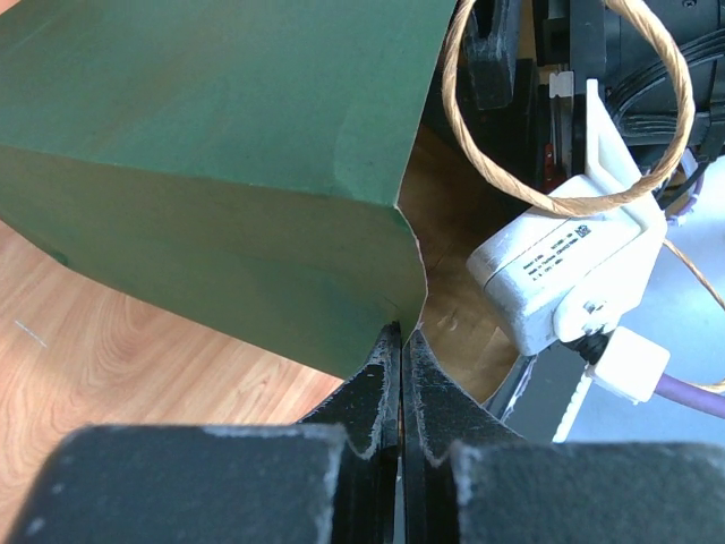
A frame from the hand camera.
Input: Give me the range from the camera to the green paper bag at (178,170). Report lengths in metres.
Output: 0.128 m.
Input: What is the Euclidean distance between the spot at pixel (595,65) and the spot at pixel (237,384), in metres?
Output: 0.290 m.
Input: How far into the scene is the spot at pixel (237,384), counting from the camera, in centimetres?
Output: 34.1 cm.
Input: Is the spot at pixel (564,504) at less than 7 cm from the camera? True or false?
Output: True.
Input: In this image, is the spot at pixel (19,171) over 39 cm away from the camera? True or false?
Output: False.
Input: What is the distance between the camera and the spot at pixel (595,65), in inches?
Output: 5.4 in.
